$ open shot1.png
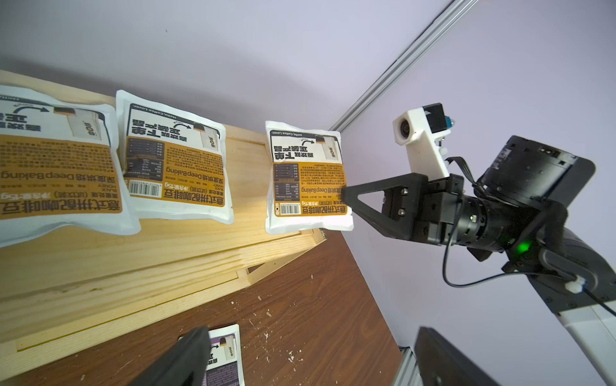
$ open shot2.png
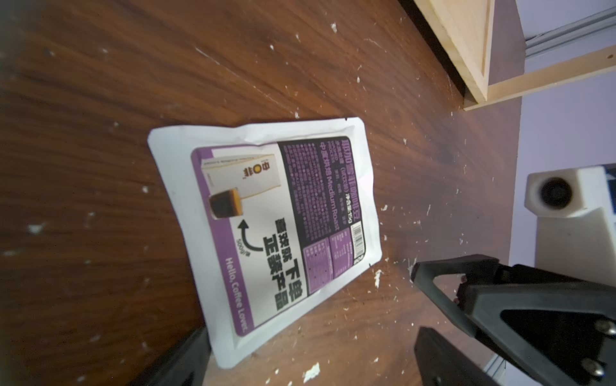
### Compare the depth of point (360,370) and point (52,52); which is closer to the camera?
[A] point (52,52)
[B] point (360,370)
A

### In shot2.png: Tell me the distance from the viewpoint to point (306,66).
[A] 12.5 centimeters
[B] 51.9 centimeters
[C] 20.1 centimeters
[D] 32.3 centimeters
A

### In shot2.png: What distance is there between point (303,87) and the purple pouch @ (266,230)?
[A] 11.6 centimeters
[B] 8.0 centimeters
B

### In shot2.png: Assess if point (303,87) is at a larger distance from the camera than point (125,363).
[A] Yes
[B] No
A

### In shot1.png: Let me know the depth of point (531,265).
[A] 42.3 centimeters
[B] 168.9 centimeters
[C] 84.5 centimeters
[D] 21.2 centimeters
D

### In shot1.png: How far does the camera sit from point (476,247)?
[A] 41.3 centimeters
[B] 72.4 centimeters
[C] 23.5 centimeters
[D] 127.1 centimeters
C

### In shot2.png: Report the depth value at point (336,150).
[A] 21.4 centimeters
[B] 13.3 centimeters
B

